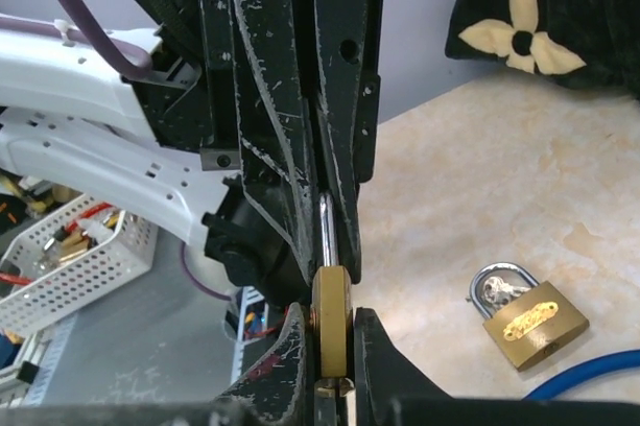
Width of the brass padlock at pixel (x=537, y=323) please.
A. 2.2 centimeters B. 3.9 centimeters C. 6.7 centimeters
C.
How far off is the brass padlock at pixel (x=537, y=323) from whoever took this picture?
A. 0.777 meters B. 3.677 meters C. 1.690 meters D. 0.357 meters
D.
